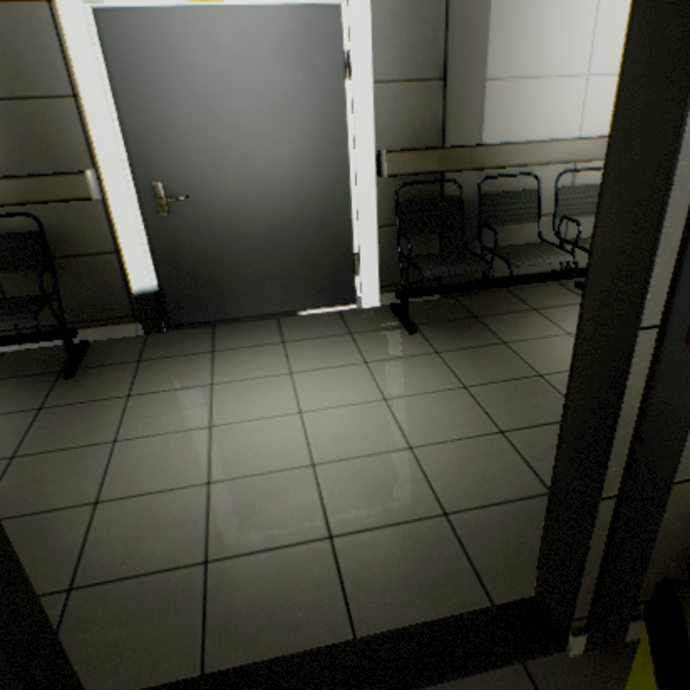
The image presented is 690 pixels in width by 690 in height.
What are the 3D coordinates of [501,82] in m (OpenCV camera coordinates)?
(1.15, -1.88, 4.01)

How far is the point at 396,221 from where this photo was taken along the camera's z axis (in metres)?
4.27

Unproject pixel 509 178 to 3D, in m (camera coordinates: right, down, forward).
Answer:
(1.32, -1.30, 4.30)

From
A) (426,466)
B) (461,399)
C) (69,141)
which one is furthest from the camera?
(69,141)

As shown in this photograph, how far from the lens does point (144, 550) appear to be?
2167mm

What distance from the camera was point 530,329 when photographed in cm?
392

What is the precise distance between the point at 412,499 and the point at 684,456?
3.96 feet

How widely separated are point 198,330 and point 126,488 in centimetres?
187

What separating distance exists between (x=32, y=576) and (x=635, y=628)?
2.20m

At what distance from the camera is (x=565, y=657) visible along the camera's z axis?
5.29ft

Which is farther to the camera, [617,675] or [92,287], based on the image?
[92,287]

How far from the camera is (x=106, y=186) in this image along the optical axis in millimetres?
3771

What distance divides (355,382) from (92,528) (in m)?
1.65

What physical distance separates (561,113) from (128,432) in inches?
151

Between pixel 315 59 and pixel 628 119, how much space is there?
3.05 meters

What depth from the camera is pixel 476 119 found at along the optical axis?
13.3ft

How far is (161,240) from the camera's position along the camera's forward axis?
3.98 metres

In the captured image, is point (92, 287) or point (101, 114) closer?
point (101, 114)

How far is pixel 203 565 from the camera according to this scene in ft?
6.79

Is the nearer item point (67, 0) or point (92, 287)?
point (67, 0)

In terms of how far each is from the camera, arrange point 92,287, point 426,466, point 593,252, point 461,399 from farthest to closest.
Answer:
point 92,287
point 461,399
point 426,466
point 593,252

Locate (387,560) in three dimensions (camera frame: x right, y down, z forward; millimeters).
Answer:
(170, 848, 2027)

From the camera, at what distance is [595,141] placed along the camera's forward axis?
4265mm
